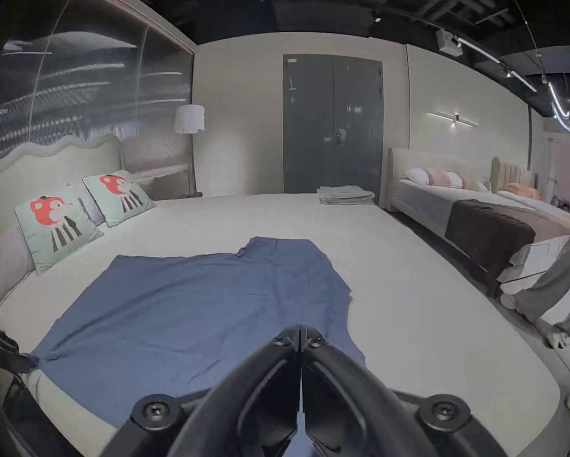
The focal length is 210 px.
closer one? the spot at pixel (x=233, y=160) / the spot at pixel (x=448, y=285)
the spot at pixel (x=448, y=285)
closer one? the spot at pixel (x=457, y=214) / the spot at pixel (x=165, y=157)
the spot at pixel (x=457, y=214)
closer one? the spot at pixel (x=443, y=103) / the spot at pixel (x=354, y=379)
the spot at pixel (x=354, y=379)
